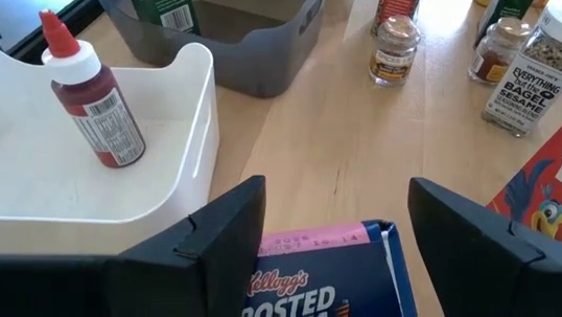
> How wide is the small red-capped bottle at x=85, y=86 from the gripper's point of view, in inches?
1.4 inches.
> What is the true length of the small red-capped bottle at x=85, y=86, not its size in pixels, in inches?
4.5 inches.
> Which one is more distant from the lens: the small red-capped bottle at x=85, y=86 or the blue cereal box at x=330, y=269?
The small red-capped bottle.
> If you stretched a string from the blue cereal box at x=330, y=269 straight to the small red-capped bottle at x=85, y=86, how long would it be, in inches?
7.5 inches.
